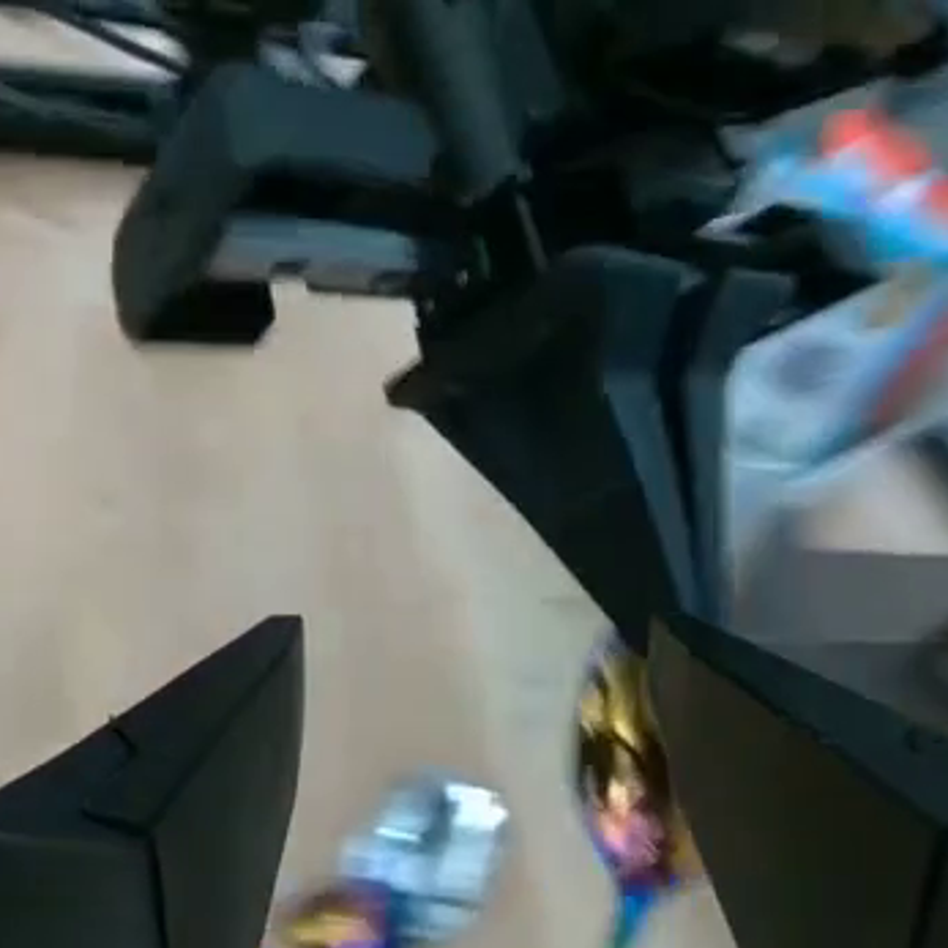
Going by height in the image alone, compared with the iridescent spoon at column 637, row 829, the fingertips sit higher.
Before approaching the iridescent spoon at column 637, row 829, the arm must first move 1.5 inches right and 2.5 inches down.
